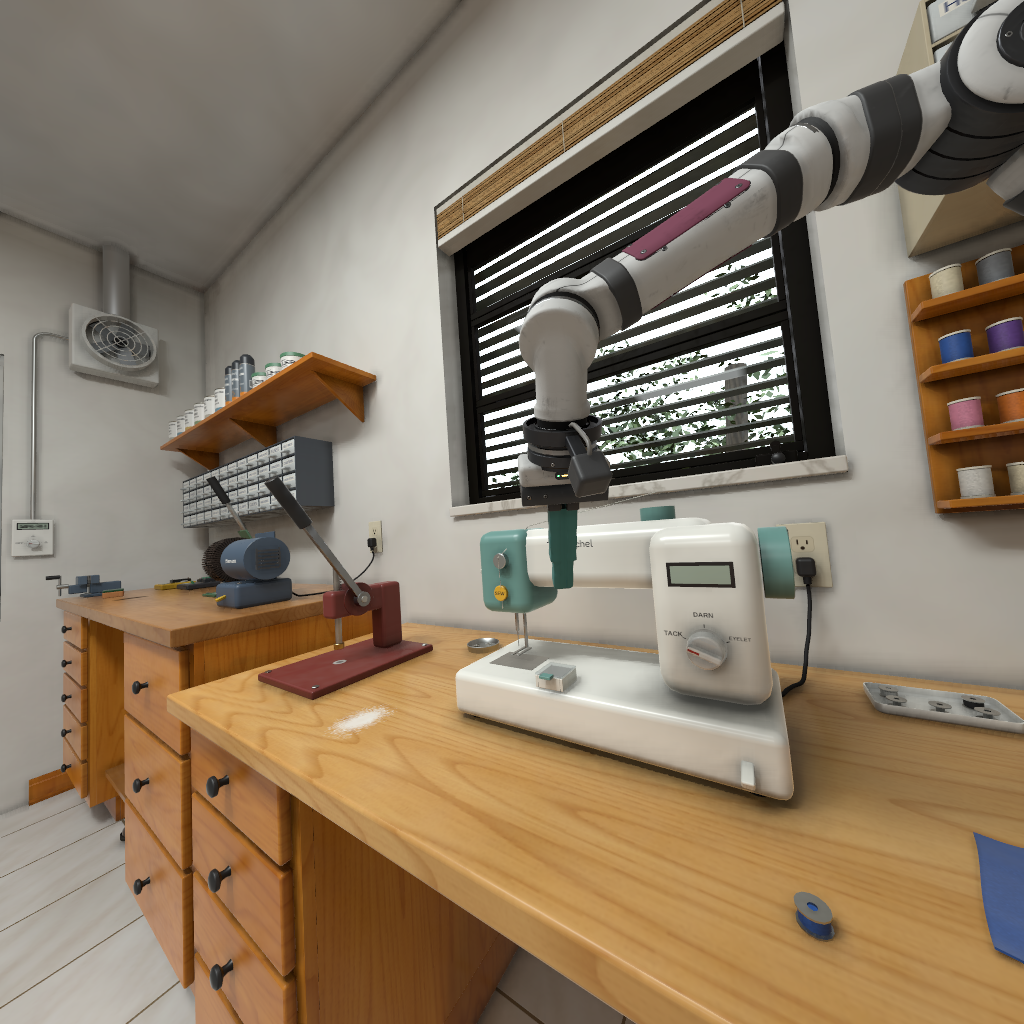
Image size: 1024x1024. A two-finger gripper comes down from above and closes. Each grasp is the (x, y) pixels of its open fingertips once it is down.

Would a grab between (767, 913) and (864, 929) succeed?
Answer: Yes

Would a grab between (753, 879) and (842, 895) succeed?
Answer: No

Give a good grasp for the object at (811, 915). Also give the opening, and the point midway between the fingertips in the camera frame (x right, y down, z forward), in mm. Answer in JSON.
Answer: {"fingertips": [[776, 905], [857, 939]], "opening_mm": 42, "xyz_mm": [202, 274, 244]}

